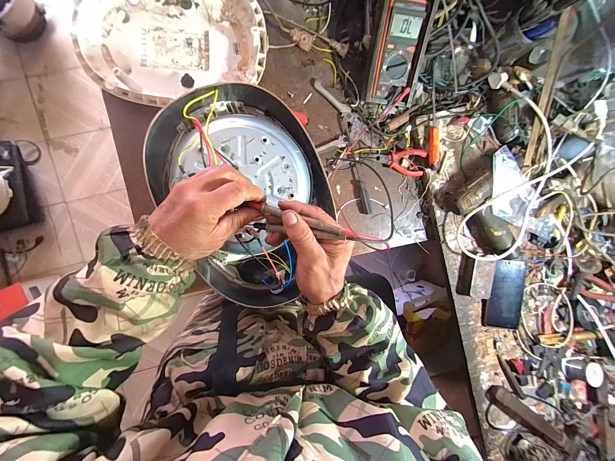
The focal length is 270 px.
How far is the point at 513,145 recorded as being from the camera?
2.023 ft

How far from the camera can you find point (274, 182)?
41.1 cm

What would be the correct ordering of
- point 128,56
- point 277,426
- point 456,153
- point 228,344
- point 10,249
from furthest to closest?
point 10,249 > point 456,153 > point 128,56 > point 228,344 > point 277,426

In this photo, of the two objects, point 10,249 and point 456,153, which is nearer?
point 456,153

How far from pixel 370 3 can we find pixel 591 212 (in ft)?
2.351

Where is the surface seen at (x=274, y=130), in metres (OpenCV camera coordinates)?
(-0.050, -0.153, 0.411)

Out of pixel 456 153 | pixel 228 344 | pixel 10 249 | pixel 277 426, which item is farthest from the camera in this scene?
pixel 10 249

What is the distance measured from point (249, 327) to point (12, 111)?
5.069 feet

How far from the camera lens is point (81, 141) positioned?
1.209 metres

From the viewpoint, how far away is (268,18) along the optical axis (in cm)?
56.4

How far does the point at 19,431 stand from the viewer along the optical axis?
0.221 metres

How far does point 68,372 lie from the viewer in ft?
0.816

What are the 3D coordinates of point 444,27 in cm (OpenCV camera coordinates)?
(28.9, -42.9, 56.3)

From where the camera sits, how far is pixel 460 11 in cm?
55.9

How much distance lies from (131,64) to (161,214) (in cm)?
44.5

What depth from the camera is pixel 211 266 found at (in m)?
0.517

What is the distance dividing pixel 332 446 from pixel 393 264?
4.290 ft

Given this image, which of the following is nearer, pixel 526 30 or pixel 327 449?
pixel 327 449

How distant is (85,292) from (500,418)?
886 millimetres

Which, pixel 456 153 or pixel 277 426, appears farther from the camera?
pixel 456 153

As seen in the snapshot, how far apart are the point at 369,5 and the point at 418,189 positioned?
40.4 cm

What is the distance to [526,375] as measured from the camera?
65.6 cm

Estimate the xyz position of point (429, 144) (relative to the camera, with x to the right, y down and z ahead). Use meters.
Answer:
(0.276, -0.195, 0.601)
